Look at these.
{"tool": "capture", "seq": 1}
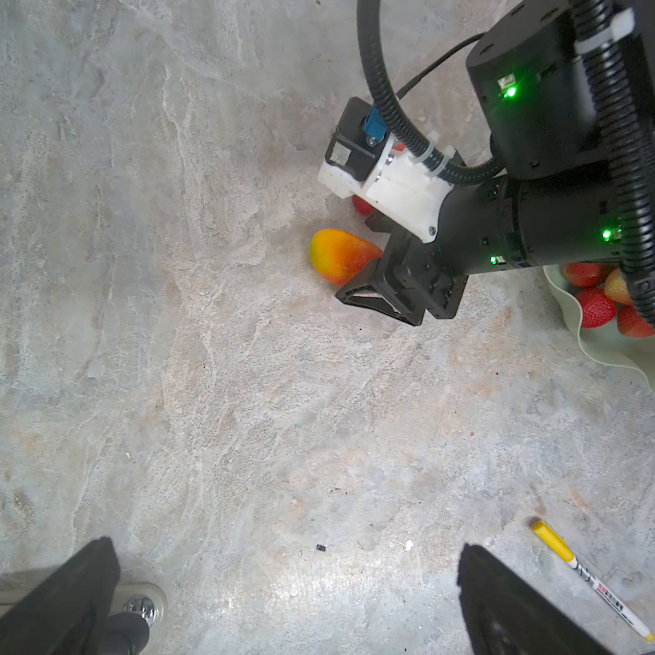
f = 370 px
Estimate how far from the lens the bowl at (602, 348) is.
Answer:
about 38.0 cm
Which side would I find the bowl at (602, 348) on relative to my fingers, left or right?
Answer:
right
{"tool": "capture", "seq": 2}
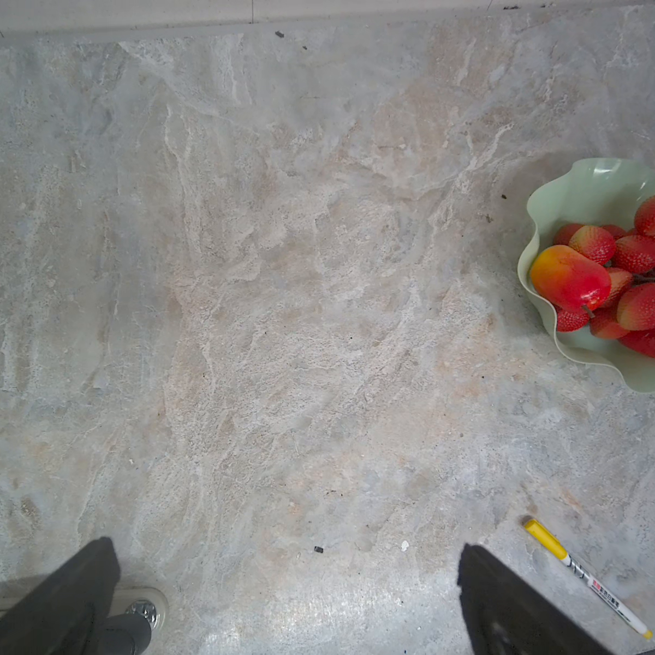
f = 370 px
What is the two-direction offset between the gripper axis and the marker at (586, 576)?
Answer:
right 29.4 cm; down 27.0 cm
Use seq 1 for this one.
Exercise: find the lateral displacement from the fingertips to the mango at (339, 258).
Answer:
right 5.0 cm
